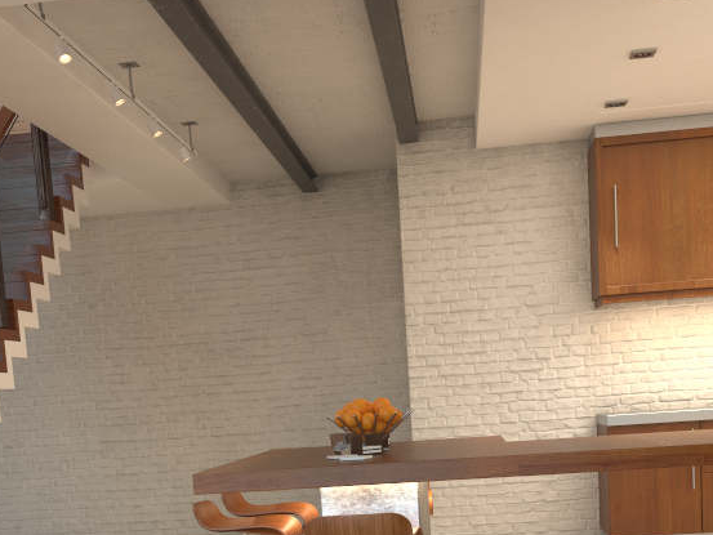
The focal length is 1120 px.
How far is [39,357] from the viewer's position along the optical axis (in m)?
10.2

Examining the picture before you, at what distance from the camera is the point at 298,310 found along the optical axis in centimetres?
999

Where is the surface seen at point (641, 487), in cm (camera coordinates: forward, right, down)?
(747, 191, 144)

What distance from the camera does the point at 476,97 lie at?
7637mm

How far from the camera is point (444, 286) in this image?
8.33 m

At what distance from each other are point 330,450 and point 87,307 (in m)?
5.66

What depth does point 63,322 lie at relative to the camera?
1018 cm

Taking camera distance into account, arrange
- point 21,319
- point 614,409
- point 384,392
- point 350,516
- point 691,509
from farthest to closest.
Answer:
point 384,392 > point 614,409 > point 691,509 > point 21,319 > point 350,516

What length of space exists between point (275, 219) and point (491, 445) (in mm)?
5797

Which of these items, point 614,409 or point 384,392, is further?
point 384,392

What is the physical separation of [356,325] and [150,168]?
94.3 inches

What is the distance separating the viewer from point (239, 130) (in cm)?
835

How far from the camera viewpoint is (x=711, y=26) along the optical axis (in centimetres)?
600

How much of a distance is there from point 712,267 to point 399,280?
2.95 meters

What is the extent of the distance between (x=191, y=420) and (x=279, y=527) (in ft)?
18.9

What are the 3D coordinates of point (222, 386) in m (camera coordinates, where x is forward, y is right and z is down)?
(9.98, -1.18, 1.02)

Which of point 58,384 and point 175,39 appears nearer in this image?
point 175,39

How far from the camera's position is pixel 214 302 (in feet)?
33.0

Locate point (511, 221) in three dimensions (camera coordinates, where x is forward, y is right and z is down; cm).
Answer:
(834, 109, -30)

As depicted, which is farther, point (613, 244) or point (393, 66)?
point (613, 244)

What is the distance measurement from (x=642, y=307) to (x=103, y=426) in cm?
480

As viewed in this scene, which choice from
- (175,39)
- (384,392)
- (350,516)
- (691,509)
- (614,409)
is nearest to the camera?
(350,516)

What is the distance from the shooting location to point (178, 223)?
10.2 metres
